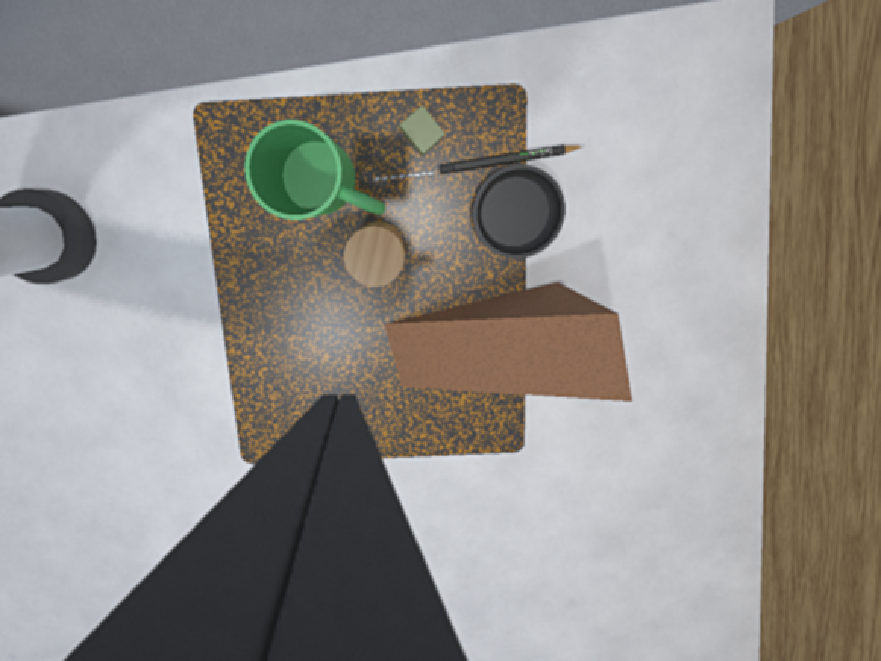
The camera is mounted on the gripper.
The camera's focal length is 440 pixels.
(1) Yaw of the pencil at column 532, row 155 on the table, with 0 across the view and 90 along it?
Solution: 8°
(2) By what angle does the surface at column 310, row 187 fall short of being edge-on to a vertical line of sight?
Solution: 90°
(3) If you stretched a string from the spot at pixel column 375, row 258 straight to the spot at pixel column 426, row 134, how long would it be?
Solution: 12.2 centimetres
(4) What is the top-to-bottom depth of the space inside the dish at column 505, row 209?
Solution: 1.4 centimetres
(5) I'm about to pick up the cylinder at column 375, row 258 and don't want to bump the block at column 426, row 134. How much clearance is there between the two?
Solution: 7.0 centimetres
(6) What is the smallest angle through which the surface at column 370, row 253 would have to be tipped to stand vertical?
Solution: 90°
